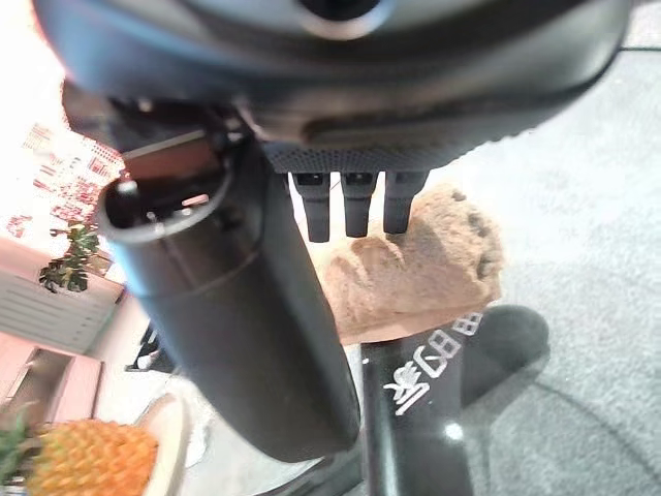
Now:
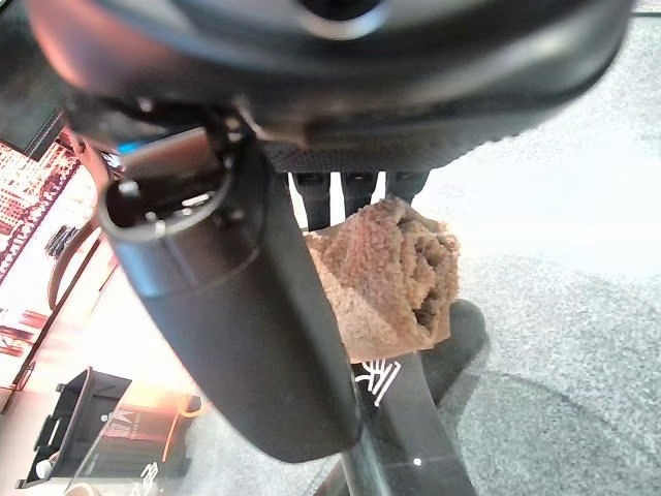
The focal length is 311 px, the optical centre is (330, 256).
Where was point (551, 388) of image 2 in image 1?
[601, 417]
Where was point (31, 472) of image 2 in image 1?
[135, 362]
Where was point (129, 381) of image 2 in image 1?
hidden
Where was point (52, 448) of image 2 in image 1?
[152, 347]
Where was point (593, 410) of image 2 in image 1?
[639, 452]
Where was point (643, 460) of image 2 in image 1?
out of view
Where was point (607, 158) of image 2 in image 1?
out of view
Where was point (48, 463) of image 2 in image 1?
[148, 358]
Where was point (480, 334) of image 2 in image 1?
[540, 345]
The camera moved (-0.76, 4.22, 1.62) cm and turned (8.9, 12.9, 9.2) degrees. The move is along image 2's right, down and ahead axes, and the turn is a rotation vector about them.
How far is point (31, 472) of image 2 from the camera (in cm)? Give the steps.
Same point in image 1: (135, 362)
Lens distortion: too large to triangulate
Depth by eye ≈ 62.5 cm
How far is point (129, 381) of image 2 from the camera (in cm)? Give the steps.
Same point in image 1: hidden, so can't triangulate
Depth by eye ≈ 72.4 cm
